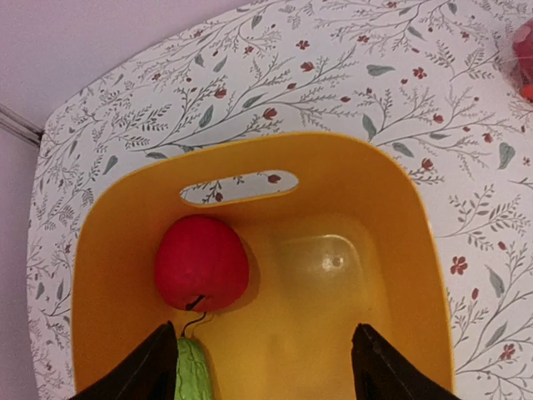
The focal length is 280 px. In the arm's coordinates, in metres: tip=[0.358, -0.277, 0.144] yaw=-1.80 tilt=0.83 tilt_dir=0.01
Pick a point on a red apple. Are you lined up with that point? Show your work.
Red apple: at (202, 271)
Going straight down, the gripper lands at: (306, 315)
Offset right in the image ~ -0.062 m
Offset up in the image ~ 0.033 m
Image right, in the arm's axes = (cos(yaw), sin(yaw)) = (cos(-1.80), sin(-1.80)) = (-0.227, -0.974)
Image up, in the arm's axes = (-sin(yaw), cos(yaw)) = (0.974, -0.227)
Move = offset right * image right + offset up * image up = -0.062 * (-0.227, -0.974) + 0.033 * (0.974, -0.227) = (0.046, 0.053) m
New position = tip + move = (0.358, -0.277) + (0.046, 0.053) = (0.404, -0.224) m
Distance to move = sqrt(0.046**2 + 0.053**2) = 0.070 m
Lined up (within 0.02 m)? 0.070 >= 0.02, so no
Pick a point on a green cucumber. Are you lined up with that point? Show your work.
Green cucumber: at (193, 379)
Going straight down, the gripper lands at: (306, 315)
Offset right in the image ~ -0.087 m
Offset up in the image ~ -0.054 m
Image right, in the arm's axes = (cos(yaw), sin(yaw)) = (cos(-1.80), sin(-1.80)) = (-0.227, -0.974)
Image up, in the arm's axes = (-sin(yaw), cos(yaw)) = (0.974, -0.227)
Move = offset right * image right + offset up * image up = -0.087 * (-0.227, -0.974) + (-0.054) * (0.974, -0.227) = (-0.033, 0.097) m
New position = tip + move = (0.358, -0.277) + (-0.033, 0.097) = (0.325, -0.180) m
Distance to move = sqrt((-0.033)**2 + 0.097**2) = 0.102 m
Lined up (within 0.02 m)? 0.102 >= 0.02, so no
